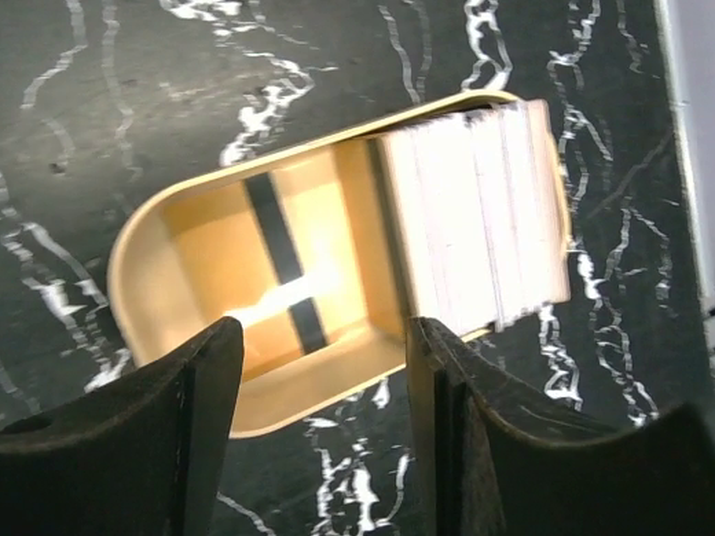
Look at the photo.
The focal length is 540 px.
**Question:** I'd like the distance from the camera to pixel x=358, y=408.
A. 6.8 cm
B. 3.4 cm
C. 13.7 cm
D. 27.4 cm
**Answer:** D.

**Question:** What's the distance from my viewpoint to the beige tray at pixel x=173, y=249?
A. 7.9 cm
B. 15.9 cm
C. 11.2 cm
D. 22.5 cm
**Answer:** D.

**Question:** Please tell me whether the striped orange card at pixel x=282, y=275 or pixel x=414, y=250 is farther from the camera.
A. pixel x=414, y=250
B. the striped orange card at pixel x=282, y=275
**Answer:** B.

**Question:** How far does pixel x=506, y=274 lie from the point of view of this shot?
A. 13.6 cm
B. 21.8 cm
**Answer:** B.

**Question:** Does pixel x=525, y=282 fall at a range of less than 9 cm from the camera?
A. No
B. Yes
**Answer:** A.

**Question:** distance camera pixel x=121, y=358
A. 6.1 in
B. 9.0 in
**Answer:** B.

